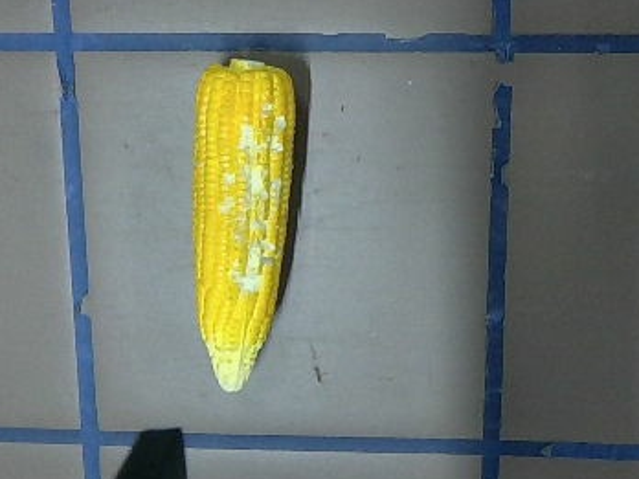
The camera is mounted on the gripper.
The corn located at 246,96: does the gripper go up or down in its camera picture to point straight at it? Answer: up
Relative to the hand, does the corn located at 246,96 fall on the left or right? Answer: left
